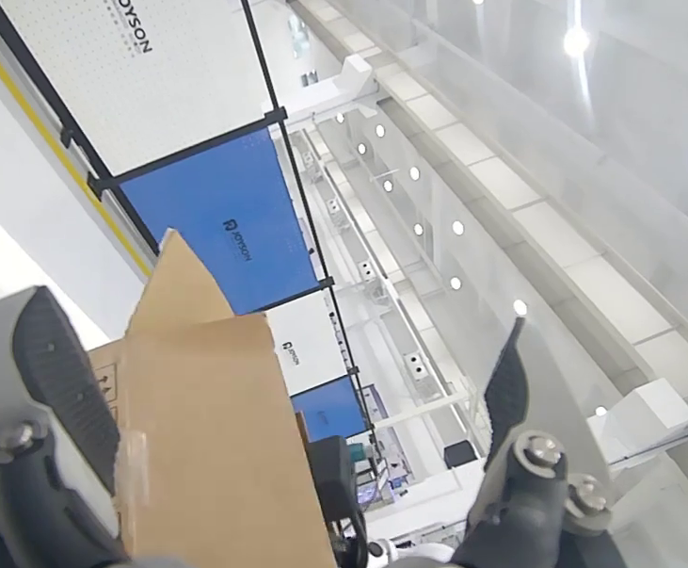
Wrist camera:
[request] Given 20 feet, is the spot at (542, 279) nearer the camera than that? (yes/no)
[reply] No.
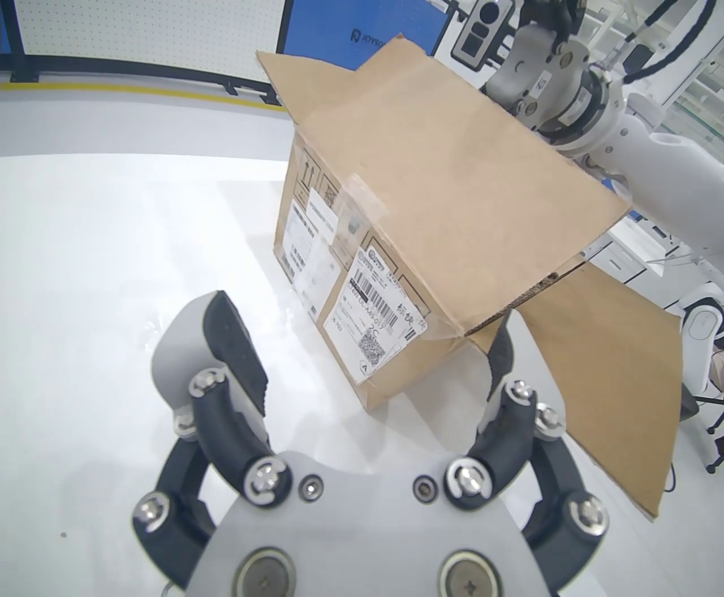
[request] Given 2 feet, is the spot at (376, 401) nearer the camera than that? (yes/no)
[reply] Yes.
